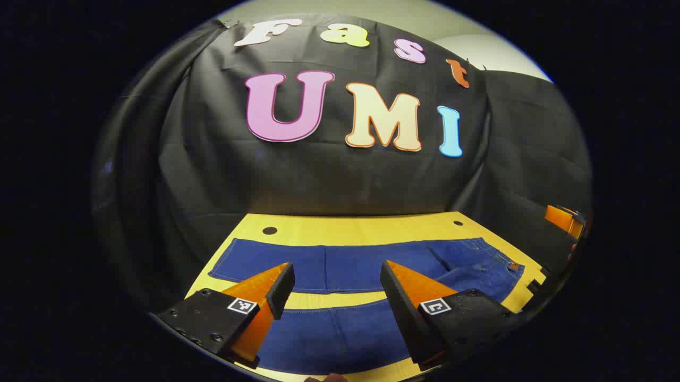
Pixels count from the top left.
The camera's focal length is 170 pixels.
Question: Report the point-to-point distance between point [250, 250] and the black cloth wall located at [329, 170].
Answer: 39.4 cm.

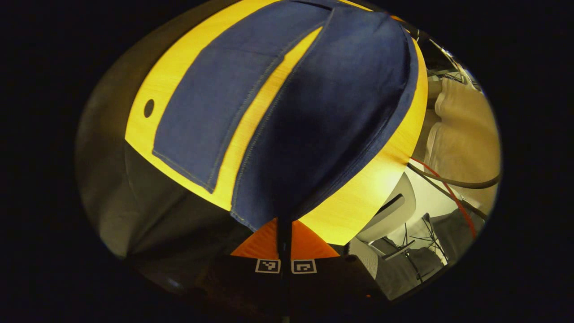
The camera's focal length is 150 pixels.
Question: Report the point-to-point distance between point [167, 149] and point [241, 154].
Answer: 14.1 cm.

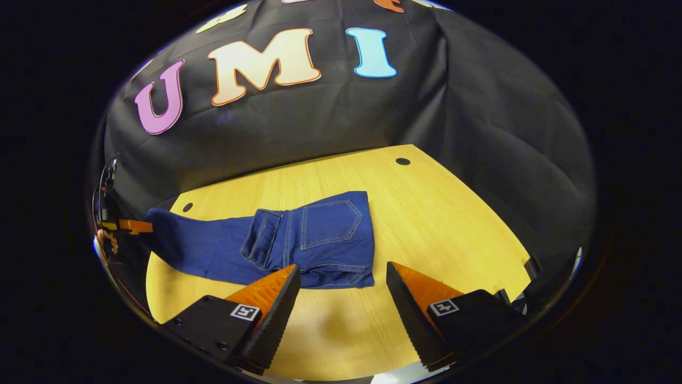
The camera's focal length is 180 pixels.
Question: Report the point-to-point distance between point [315, 142] and the back pocket located at [331, 216].
Answer: 37.6 cm.

